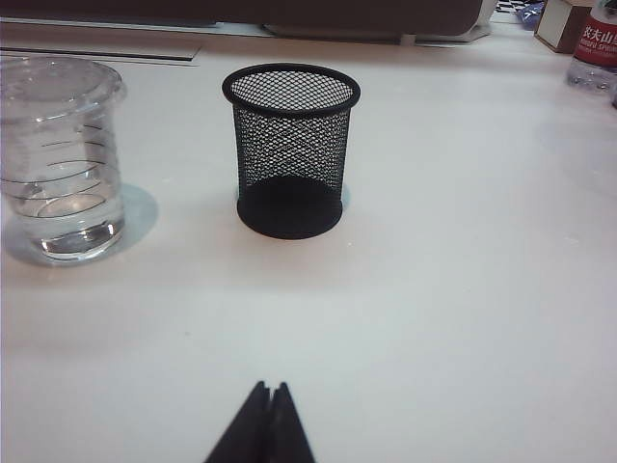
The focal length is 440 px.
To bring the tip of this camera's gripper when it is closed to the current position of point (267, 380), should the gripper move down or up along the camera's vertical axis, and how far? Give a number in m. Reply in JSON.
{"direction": "down", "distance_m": 0.041}

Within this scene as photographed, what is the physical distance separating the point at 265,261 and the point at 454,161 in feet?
0.74

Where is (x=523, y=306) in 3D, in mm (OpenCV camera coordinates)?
(133, 48, 279)

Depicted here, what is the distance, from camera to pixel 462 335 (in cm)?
25.8

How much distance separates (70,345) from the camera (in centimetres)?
23.7

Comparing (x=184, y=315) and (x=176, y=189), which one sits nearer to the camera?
(x=184, y=315)

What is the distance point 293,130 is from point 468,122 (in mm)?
300

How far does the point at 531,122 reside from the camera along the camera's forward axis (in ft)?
1.66

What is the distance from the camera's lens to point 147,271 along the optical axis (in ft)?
0.93

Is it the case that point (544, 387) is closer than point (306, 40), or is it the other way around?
point (544, 387)

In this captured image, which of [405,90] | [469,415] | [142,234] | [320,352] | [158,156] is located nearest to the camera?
[469,415]

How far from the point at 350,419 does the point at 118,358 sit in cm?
12.5

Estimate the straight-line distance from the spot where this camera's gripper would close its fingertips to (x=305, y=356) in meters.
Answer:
0.15

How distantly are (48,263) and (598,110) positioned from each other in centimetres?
61.1

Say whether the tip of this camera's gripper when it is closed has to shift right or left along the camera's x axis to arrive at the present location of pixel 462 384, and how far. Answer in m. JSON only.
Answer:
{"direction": "right", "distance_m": 0.087}

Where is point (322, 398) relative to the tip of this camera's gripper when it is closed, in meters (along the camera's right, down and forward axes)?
(0.013, 0.048, 0.125)

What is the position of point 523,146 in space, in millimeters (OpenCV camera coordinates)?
(216, -87, 456)

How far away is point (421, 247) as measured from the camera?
318mm

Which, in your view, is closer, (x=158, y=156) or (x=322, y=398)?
(x=322, y=398)

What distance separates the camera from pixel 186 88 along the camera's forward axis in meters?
0.53

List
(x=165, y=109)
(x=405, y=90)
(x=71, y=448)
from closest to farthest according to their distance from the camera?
(x=71, y=448)
(x=165, y=109)
(x=405, y=90)

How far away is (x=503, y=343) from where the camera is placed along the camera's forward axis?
25.4cm

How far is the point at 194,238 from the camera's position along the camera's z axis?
312 mm

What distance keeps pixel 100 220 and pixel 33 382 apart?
0.335ft

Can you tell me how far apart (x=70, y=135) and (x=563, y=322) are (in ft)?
1.00

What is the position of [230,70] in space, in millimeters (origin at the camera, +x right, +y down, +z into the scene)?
(-110, -211, 582)

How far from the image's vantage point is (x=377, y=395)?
224 millimetres
